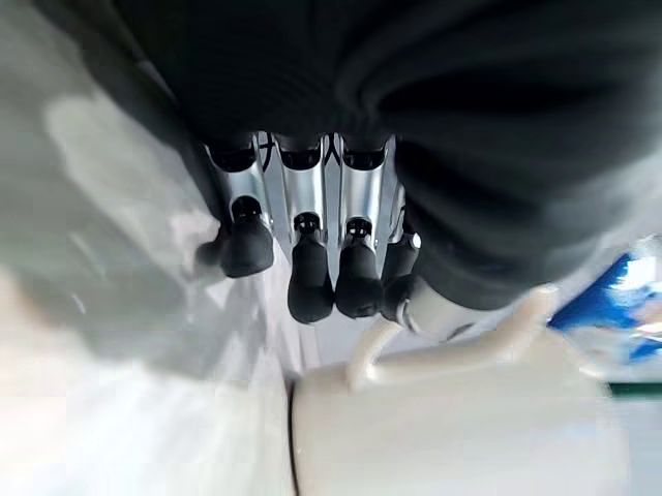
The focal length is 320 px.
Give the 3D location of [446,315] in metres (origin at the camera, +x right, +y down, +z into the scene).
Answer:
(0.033, 0.015, 0.099)

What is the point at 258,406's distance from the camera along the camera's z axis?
123 mm

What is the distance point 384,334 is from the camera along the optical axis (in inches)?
5.73

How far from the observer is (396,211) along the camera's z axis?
0.137 meters

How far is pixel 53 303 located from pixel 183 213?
0.147 ft

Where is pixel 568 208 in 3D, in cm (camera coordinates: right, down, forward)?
(3.8, -1.0, 5.3)

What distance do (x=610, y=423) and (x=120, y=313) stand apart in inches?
7.93

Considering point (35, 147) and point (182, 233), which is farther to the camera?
point (182, 233)

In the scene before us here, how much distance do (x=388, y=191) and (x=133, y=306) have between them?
10.0 centimetres

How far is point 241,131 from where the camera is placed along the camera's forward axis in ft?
0.286

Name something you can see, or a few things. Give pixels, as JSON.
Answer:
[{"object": "cup", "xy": [445, 424]}]

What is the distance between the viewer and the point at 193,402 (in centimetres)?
7.8

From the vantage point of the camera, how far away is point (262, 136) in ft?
0.374

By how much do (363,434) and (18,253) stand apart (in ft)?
0.475

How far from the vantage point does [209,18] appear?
0.057 m

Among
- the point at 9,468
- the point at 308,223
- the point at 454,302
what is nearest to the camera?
the point at 9,468

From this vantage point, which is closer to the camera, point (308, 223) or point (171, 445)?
point (171, 445)

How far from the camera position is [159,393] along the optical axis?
0.065 meters
